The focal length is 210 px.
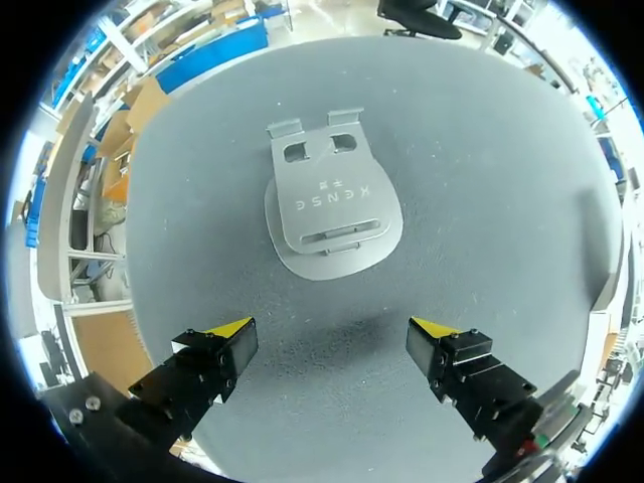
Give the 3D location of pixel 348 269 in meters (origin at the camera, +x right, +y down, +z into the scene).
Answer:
(0.010, 0.012, 0.130)

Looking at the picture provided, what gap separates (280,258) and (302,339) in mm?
54

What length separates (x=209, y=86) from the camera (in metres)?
0.154

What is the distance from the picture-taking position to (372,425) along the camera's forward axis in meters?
0.117

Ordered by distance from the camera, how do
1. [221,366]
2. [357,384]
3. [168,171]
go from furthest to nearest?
1. [168,171]
2. [357,384]
3. [221,366]

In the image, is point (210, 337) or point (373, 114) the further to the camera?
point (373, 114)

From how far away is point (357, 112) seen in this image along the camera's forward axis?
0.108 m

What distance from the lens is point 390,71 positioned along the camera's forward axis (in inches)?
5.94

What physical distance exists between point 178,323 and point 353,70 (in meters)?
0.273

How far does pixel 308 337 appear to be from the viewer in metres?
0.126

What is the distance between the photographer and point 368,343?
12.5 cm

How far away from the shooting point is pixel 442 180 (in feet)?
0.449

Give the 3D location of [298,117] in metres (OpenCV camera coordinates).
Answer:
(-0.027, -0.105, 0.144)

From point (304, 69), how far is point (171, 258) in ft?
0.690

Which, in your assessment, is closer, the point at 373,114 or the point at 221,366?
the point at 221,366

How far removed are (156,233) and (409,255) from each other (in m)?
0.202

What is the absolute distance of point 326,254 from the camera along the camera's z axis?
0.131m

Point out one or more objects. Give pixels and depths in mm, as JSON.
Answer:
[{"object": "grey metal phone stand", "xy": [327, 207], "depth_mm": 113}]
